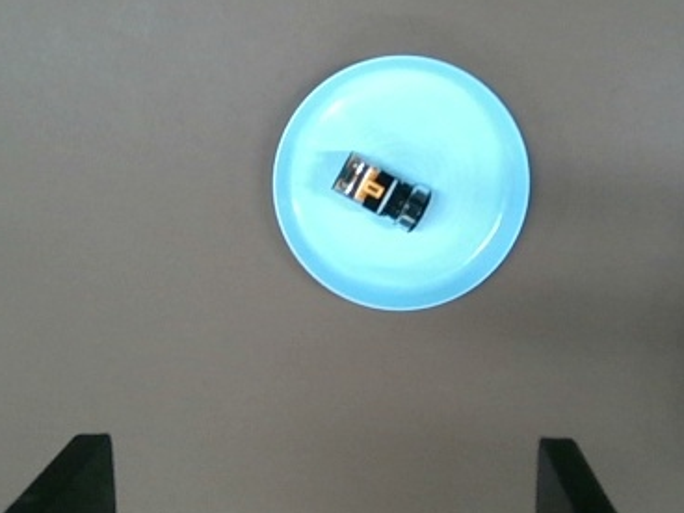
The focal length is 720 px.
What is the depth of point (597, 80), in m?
0.53
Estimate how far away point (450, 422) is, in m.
0.57
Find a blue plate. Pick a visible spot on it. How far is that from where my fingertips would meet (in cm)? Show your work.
Where the fingertips would meet: at (325, 477), depth ≈ 16.4 cm
Blue plate: at (415, 114), depth ≈ 52.9 cm
Forward = object depth − fingertip depth = 52.9 − 16.4 = 36.5 cm
Right of the fingertips ≈ 4.3 cm
Down from the fingertips ≈ -12.9 cm
Straight-line distance = √(forward² + right² + down²) = √(36.5² + 4.3² + (-12.9)²) = 39.0 cm
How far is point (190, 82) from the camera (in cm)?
53.5
